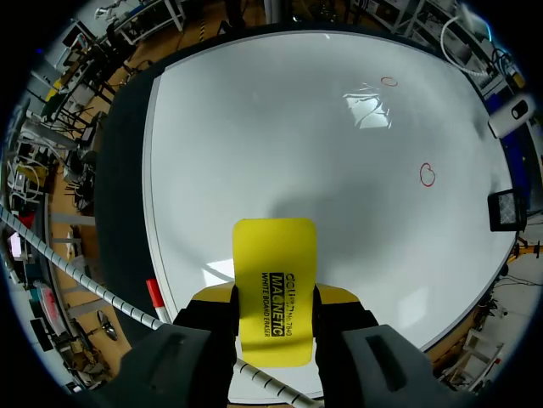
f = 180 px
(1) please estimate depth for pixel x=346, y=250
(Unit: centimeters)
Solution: 16.4
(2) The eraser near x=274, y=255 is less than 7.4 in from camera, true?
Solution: Yes.
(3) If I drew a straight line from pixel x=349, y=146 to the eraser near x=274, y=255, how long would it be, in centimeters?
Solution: 14.7
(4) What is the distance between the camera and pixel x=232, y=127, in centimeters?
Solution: 18.5
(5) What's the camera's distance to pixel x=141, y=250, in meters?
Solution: 0.176
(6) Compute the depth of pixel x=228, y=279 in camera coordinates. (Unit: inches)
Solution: 6.6
